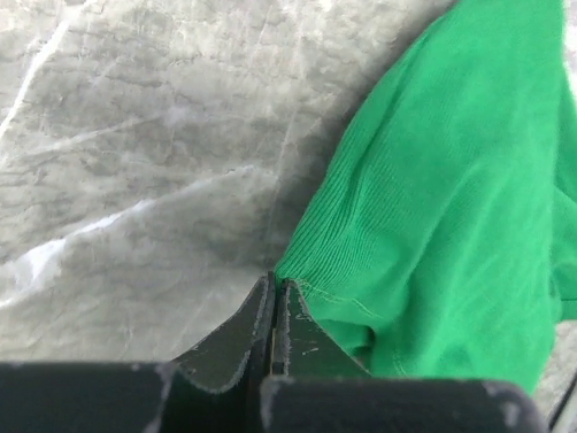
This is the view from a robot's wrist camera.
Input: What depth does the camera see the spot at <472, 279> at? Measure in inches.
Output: ~7.6 inches
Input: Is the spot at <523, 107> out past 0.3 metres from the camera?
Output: No
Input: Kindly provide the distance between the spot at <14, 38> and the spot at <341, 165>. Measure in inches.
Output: ~4.3 inches
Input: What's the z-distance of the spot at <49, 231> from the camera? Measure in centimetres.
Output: ~14.8 centimetres
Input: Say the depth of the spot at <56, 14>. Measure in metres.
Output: ~0.132 metres
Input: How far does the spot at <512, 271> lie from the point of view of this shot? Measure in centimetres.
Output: ~20.1 centimetres
